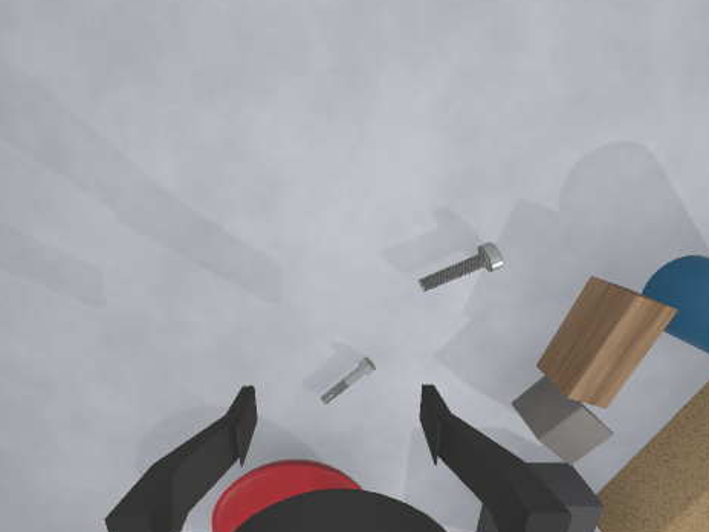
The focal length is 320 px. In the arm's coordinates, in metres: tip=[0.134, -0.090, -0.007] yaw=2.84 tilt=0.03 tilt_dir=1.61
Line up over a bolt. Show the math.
Bolt: pixel (362, 369)
Spot straight below the gripper: (337, 360)
Offset right in the image ≈ 0.016 m
Offset up in the image ≈ 0.001 m
Image right, in the arm's axes = (cos(yaw), sin(yaw)) = (cos(2.84), sin(2.84)) = (-0.955, 0.297)
Image up, in the arm's axes = (-sin(yaw), cos(yaw)) = (-0.297, -0.955)
Move = offset right * image right + offset up * image up = 0.016 * (-0.955, 0.297) + 0.001 * (-0.297, -0.955) = (-0.016, 0.004) m
Target = tip + move = (0.134, -0.090) + (-0.016, 0.004) = (0.118, -0.086) m
Distance to move = sqrt((-0.016)^2 + 0.004^2) = 0.016 m
Lined up before moving (within 0.02 m)? 0.016 < 0.02, so yes
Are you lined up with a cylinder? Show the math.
Cylinder: pixel (696, 301)
Spot straight below the gripper: (337, 360)
Offset right in the image ≈ 0.179 m
Offset up in the image ≈ 0.050 m
Image right, in the arm's axes = (cos(yaw), sin(yaw)) = (cos(2.84), sin(2.84)) = (-0.955, 0.297)
Image up, in the arm's axes = (-sin(yaw), cos(yaw)) = (-0.297, -0.955)
Move = offset right * image right + offset up * image up = 0.179 * (-0.955, 0.297) + 0.050 * (-0.297, -0.955) = (-0.186, 0.005) m
Target = tip + move = (0.134, -0.090) + (-0.186, 0.005) = (-0.052, -0.085) m
Distance to move = sqrt((-0.186)^2 + 0.005^2) = 0.186 m
Lined up (within 0.02 m)? 0.186 >= 0.02, so no
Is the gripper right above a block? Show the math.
Block: pixel (560, 421)
Spot straight below the gripper: (337, 360)
Offset right in the image ≈ 0.124 m
Offset up in the image ≈ -0.021 m
Image right, in the arm's axes = (cos(yaw), sin(yaw)) = (cos(2.84), sin(2.84)) = (-0.955, 0.297)
Image up, in the arm's axes = (-sin(yaw), cos(yaw)) = (-0.297, -0.955)
Move = offset right * image right + offset up * image up = 0.124 * (-0.955, 0.297) + (-0.021) * (-0.297, -0.955) = (-0.112, 0.057) m
Target = tip + move = (0.134, -0.090) + (-0.112, 0.057) = (0.022, -0.033) m
Distance to move = sqrt((-0.112)^2 + 0.057^2) = 0.126 m
Lined up (within 0.02 m)? 0.126 >= 0.02, so no
